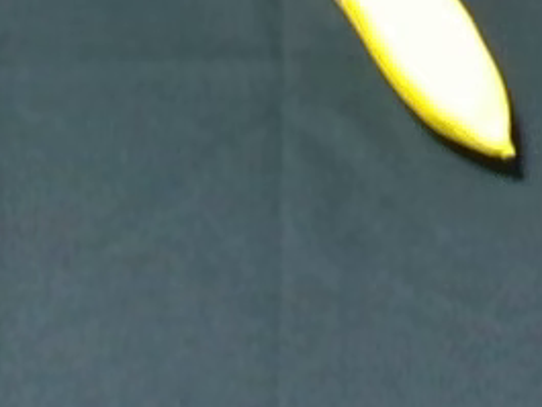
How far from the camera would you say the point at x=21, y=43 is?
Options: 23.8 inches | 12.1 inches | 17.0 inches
17.0 inches
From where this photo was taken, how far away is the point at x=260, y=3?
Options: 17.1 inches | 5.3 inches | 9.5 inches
17.1 inches
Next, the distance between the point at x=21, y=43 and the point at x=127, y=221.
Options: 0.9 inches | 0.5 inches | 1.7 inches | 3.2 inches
3.2 inches
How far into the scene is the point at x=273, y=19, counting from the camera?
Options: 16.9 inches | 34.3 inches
16.9 inches
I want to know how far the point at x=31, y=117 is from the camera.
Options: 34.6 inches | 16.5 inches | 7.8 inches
16.5 inches
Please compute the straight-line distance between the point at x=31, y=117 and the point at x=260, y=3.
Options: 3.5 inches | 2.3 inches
3.5 inches
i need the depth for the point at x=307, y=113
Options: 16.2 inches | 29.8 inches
16.2 inches
